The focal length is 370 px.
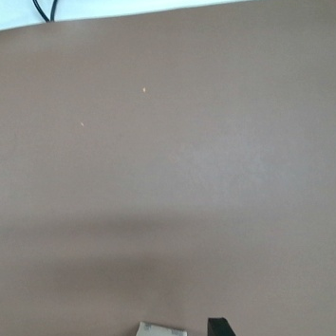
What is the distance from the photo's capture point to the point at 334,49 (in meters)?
0.587

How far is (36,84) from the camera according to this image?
60.7 centimetres

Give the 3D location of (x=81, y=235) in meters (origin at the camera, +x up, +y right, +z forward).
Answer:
(-0.111, -0.142, 0.586)

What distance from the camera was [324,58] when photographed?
0.586 metres

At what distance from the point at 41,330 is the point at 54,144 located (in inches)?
12.33

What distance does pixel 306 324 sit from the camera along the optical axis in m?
0.562

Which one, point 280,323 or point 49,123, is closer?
point 280,323

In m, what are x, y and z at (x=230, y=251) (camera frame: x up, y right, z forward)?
(-0.130, 0.095, 0.574)

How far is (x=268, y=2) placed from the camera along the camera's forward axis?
59.7 centimetres

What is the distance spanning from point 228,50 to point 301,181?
0.229 meters

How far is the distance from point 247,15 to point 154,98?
0.619 ft

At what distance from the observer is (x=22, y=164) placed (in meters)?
0.599

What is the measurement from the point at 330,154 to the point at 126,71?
0.337 m

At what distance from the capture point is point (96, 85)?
60.2 centimetres

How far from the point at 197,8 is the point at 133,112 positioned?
190 millimetres

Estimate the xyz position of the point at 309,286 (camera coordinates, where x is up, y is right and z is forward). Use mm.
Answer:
(-179, 209, 565)

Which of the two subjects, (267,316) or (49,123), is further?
(49,123)

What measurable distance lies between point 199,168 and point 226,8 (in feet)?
0.830

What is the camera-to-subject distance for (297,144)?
580 millimetres

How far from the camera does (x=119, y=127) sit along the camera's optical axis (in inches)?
23.43
